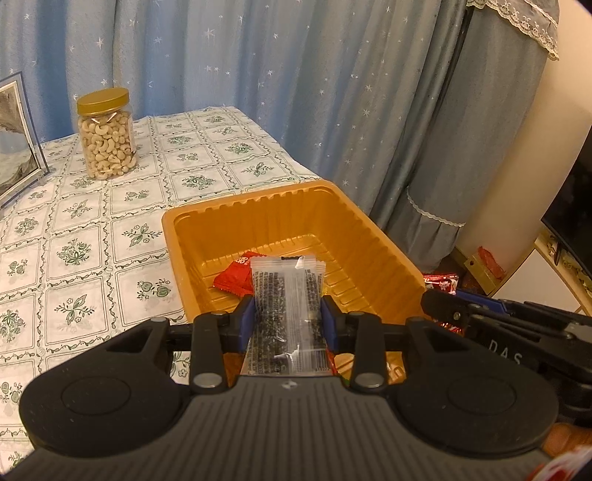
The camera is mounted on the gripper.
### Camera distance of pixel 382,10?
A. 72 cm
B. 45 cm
A. 72 cm

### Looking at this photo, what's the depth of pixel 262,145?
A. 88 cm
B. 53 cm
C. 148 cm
B. 53 cm

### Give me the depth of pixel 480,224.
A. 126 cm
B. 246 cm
A. 126 cm

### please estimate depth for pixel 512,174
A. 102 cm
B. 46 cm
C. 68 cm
A. 102 cm

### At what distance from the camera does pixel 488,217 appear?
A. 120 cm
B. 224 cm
A. 120 cm

